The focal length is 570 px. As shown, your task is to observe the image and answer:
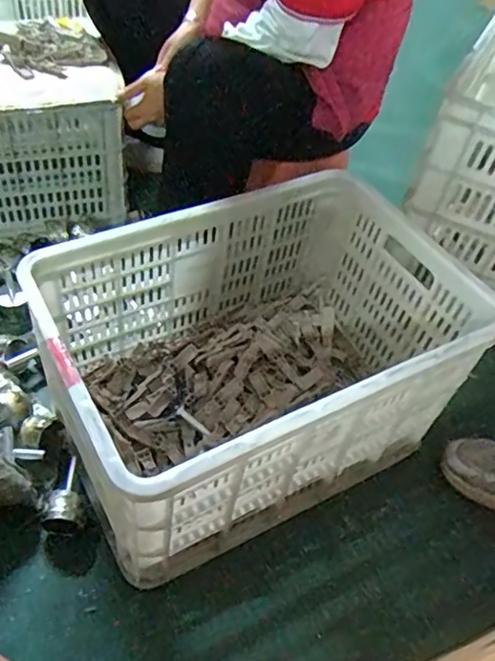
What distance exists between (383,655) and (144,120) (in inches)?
38.27

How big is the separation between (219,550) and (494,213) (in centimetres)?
70.1

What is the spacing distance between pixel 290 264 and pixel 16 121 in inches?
22.39

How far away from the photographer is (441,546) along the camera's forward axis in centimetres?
84.6

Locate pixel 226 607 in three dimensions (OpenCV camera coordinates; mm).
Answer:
(-29, 376, 763)

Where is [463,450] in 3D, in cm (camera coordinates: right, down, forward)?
(33.2, 18.6, 91.5)

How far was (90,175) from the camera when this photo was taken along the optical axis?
1158 millimetres

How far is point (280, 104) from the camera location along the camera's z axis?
1.012 m

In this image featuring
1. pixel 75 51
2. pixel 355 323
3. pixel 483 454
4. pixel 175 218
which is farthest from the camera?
pixel 75 51

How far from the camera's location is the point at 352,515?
0.863 metres

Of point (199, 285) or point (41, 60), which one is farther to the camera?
point (41, 60)

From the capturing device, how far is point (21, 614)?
0.707 m

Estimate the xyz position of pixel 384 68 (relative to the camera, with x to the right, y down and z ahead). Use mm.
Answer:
(230, -445, 1012)

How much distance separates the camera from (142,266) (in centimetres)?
81.8

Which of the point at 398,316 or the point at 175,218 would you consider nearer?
the point at 175,218

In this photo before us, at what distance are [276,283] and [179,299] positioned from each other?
0.206 meters

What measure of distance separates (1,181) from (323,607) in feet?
3.164

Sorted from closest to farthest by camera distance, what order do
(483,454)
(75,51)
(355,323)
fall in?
(483,454)
(355,323)
(75,51)

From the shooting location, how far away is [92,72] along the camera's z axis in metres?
1.111

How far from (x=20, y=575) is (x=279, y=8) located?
0.906 meters

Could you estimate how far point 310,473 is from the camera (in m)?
0.766

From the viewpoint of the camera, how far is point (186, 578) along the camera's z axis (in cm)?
76.7

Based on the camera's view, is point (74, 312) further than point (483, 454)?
No
